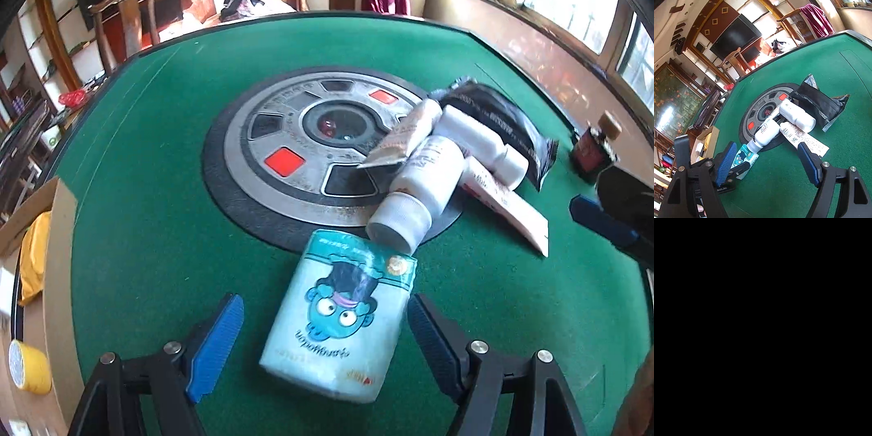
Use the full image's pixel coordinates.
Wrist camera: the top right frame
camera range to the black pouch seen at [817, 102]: 6 inches
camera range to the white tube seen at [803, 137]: 6 inches
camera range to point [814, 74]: 10 inches
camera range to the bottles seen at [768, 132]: 8 inches
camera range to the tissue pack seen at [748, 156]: 8 inches
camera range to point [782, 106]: 8 inches
